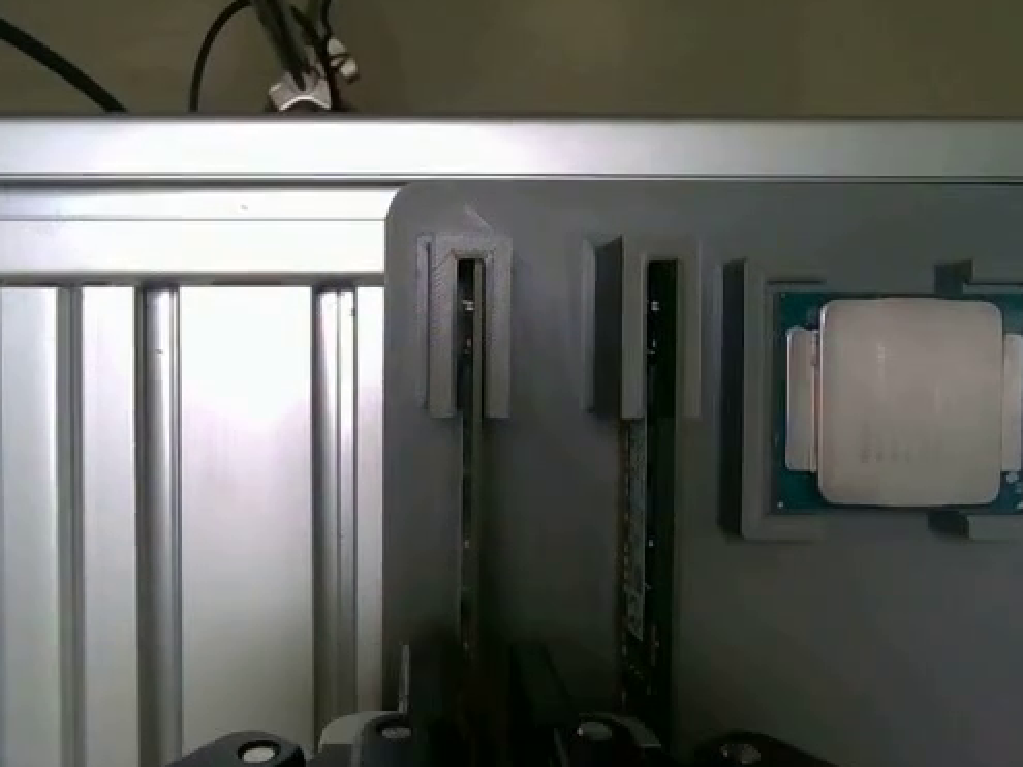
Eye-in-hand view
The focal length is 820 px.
Input: The square metal-capped processor width, in cm? Leave out the unit.
Output: 3.7
Input: Could you estimate how far the square metal-capped processor is from the camera, in cm? Leave out the unit.
Output: 16.2
